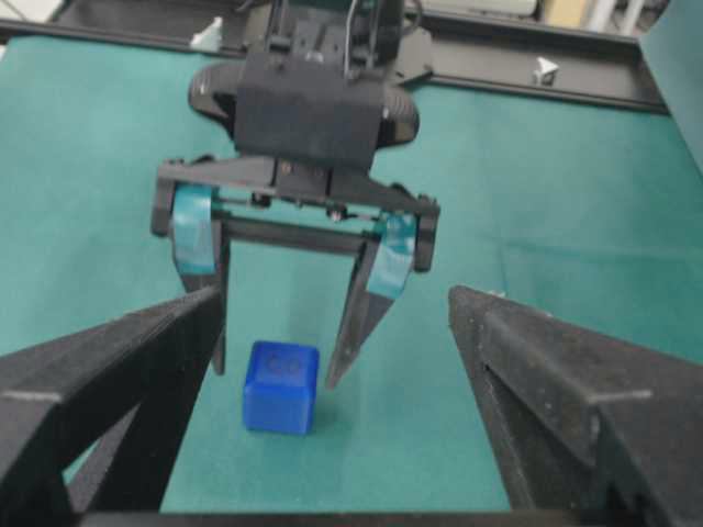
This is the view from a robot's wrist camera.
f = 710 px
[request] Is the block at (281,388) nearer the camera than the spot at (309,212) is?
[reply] Yes
